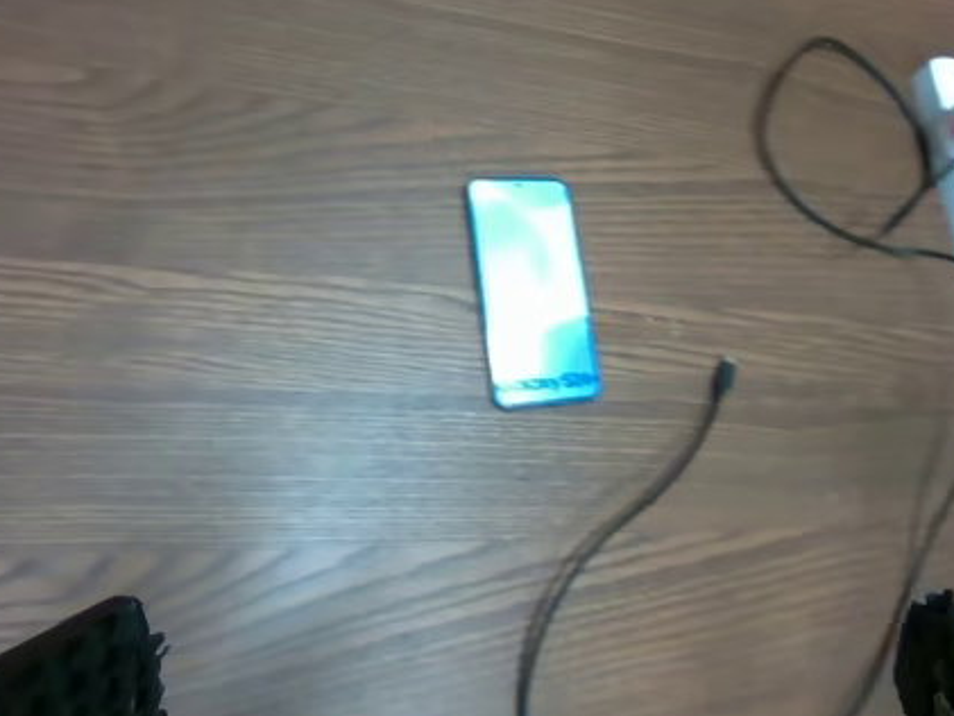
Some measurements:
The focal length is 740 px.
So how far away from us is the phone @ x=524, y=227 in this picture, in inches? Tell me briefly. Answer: The phone @ x=524, y=227 has a depth from the camera of 19.7 in.
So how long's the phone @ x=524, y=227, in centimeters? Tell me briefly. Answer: In the real world, the longest dimension of the phone @ x=524, y=227 is about 15.4 cm.
